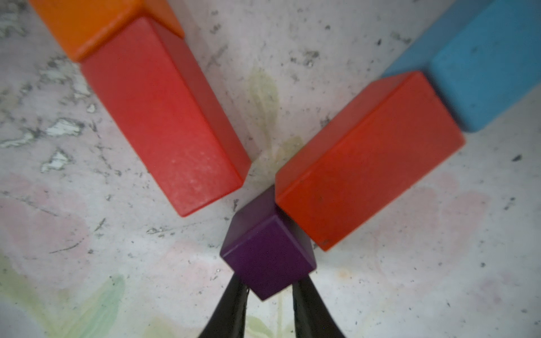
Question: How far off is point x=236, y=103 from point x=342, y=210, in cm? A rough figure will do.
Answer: 6 centimeters

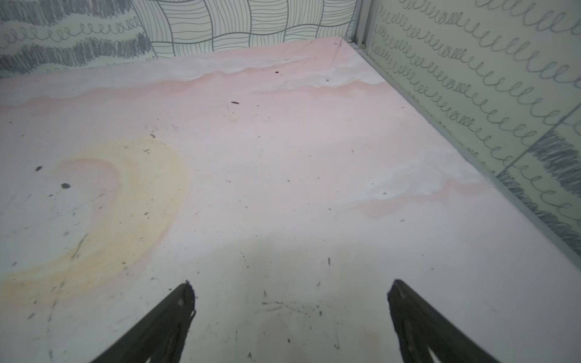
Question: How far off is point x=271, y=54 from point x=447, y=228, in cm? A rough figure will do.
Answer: 33 centimeters

